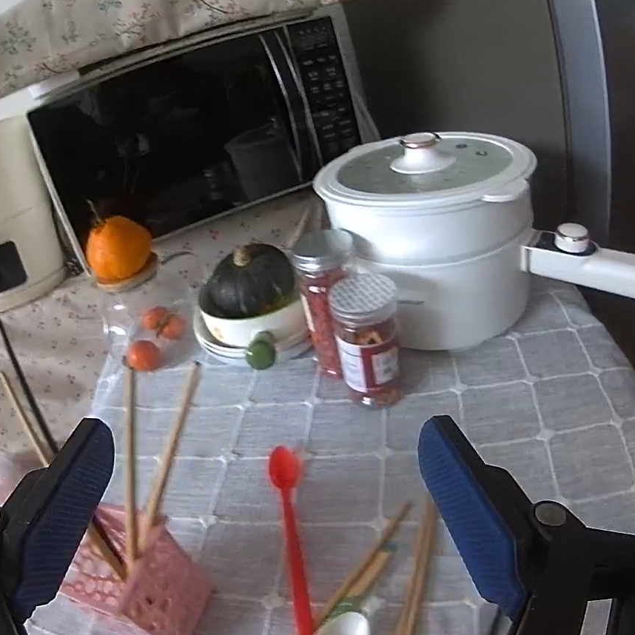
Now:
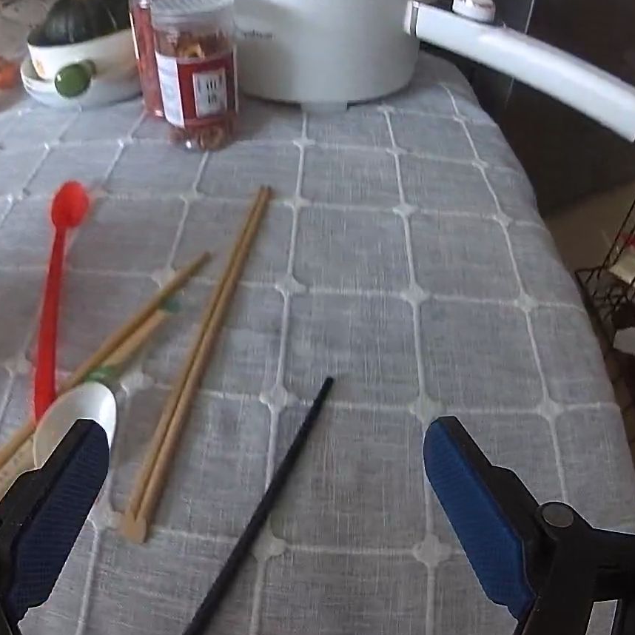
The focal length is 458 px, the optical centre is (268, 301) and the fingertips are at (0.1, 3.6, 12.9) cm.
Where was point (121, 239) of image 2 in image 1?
[335, 495]
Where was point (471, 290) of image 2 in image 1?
[600, 490]
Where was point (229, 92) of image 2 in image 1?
[398, 361]
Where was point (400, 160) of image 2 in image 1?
[535, 389]
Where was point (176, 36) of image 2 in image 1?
[355, 327]
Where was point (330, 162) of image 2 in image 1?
[483, 403]
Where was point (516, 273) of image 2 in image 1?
[631, 465]
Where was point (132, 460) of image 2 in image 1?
out of view
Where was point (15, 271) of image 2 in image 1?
[249, 526]
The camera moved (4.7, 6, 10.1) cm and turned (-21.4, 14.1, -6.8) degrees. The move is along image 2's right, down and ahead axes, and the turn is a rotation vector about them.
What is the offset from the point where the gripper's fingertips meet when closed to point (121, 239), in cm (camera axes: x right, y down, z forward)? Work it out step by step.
Same point in image 1: (335, 495)
Lens distortion: too large to triangulate
Depth: about 27.9 cm
Right of the camera: about -9.4 cm
Down from the camera: about -3.9 cm
From the fingertips = (right, down, depth) - fingertips = (-9.4, -3.9, 27.9) - (0.1, 3.6, 12.9) = (-9.5, -7.5, 15.0) cm
Would closing now pinch that exact spot? no
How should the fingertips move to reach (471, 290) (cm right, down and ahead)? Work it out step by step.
Same point in image 1: (600, 490)
Lens distortion: too large to triangulate
Depth: about 24.7 cm
Right of the camera: about 11.7 cm
Down from the camera: about -0.6 cm
From the fingertips = (right, down, depth) - fingertips = (11.7, -0.6, 24.7) - (0.1, 3.6, 12.9) = (11.6, -4.2, 11.8) cm
Would closing now pinch that exact spot? no
